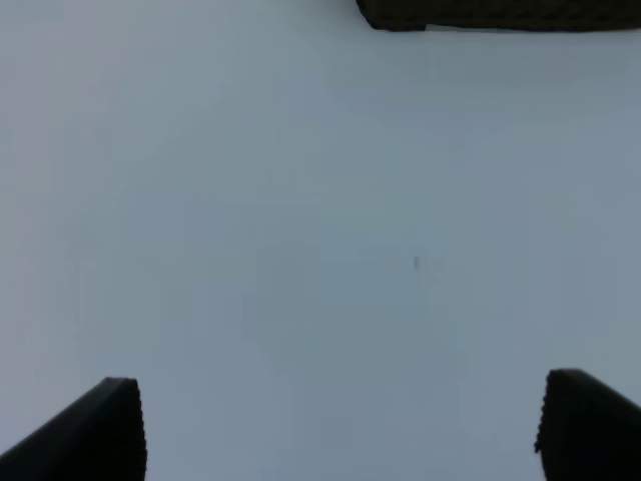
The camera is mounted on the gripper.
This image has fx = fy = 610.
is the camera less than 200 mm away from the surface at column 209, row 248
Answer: No
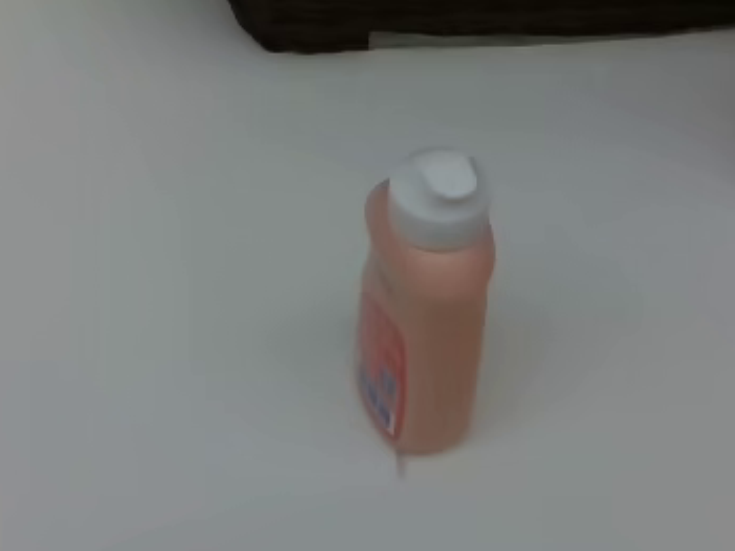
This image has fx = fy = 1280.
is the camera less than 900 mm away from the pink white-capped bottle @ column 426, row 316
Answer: Yes
